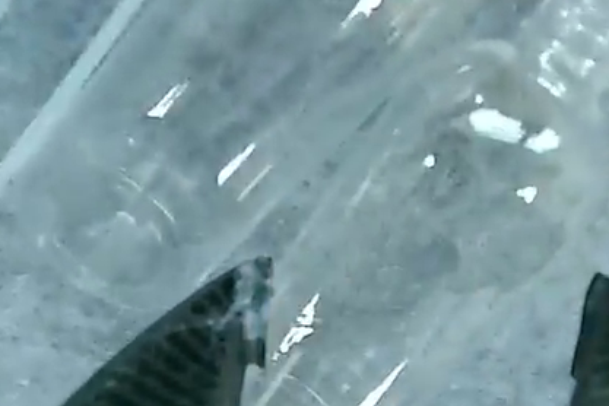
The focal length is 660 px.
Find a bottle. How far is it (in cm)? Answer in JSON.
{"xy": [473, 180], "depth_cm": 13.9}
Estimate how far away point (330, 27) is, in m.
0.135
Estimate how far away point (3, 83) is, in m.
0.150
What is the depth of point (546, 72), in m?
0.131
